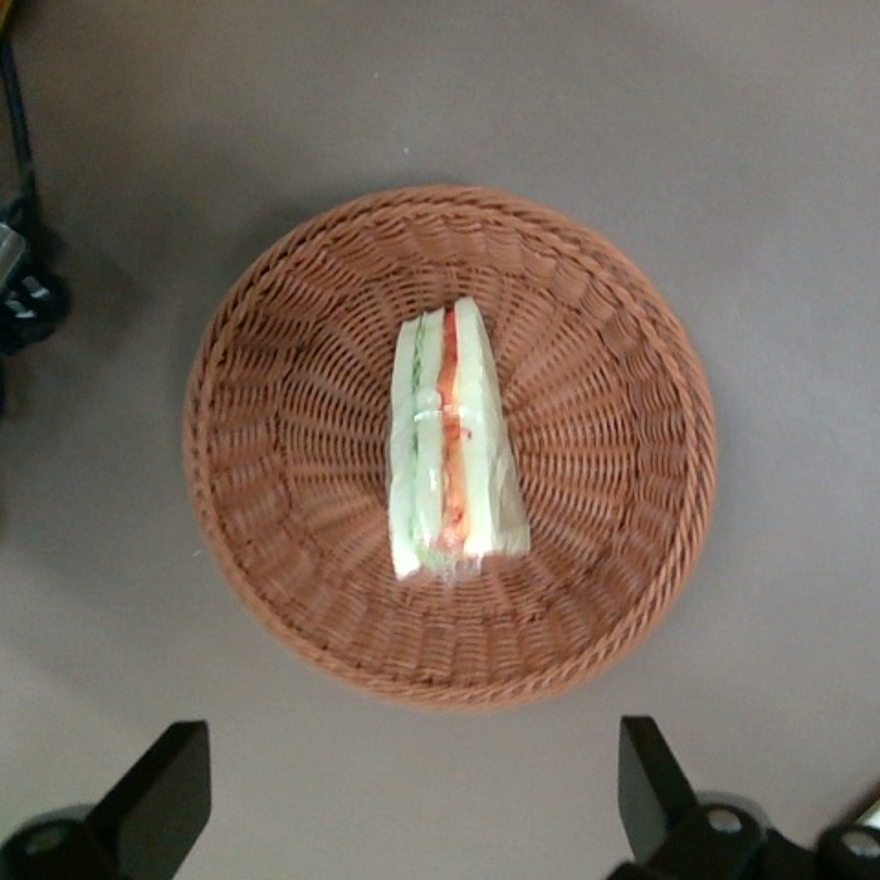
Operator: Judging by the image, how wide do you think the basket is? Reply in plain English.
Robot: For the basket, the width is 29.0 cm.
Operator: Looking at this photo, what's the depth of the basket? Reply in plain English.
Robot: Looking through the camera, the basket is about 42.3 cm away.
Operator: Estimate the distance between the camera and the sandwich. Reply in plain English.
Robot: Along the camera's viewing axis, the sandwich is 35.6 cm out.
